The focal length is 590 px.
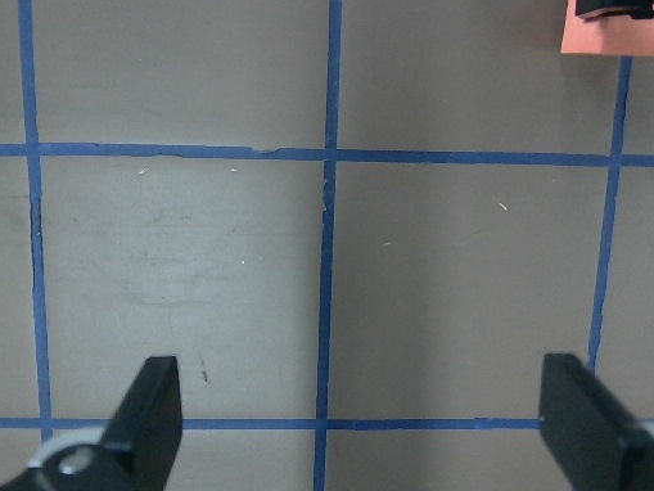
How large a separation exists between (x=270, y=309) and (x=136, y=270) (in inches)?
4.54

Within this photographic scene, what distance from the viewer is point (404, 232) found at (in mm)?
502

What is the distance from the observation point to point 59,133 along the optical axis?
1.537 feet

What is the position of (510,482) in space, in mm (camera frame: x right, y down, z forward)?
(163, 211, 541)

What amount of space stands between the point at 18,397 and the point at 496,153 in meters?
0.451

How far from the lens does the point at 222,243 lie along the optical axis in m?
0.492

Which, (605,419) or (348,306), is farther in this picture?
(348,306)

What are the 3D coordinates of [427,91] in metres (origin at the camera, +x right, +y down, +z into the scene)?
(0.082, -0.126, 0.486)

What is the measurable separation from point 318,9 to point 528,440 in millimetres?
411

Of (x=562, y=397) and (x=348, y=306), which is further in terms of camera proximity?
(x=348, y=306)

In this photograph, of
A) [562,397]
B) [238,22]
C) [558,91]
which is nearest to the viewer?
[562,397]

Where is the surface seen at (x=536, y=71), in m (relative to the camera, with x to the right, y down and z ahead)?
(0.174, -0.145, 0.494)

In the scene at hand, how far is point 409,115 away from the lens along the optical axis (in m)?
0.487

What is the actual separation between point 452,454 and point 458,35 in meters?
0.359

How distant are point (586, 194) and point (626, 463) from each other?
0.444m

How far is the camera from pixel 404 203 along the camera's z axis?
1.635 ft

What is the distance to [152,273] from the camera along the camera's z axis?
49.1 centimetres

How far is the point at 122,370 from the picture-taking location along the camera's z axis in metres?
0.502

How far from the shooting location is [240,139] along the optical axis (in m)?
0.480

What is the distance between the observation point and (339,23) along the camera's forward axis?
1.546 ft

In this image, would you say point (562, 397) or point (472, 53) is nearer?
point (562, 397)

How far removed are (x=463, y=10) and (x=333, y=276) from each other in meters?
0.243

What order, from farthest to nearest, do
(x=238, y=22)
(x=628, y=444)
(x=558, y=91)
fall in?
(x=558, y=91) > (x=238, y=22) > (x=628, y=444)
